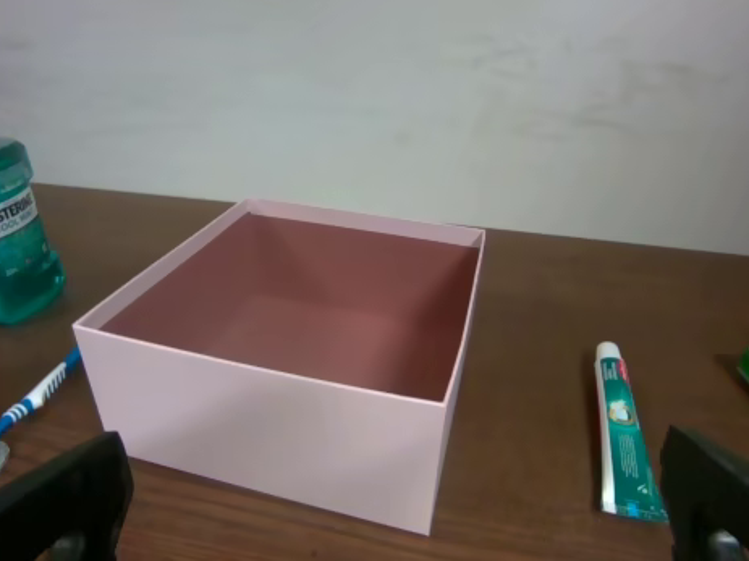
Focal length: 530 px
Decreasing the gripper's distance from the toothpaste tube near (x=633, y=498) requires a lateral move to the right.
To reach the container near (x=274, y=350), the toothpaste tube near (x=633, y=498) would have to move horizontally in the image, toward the left.
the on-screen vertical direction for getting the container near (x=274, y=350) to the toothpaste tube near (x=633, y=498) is down
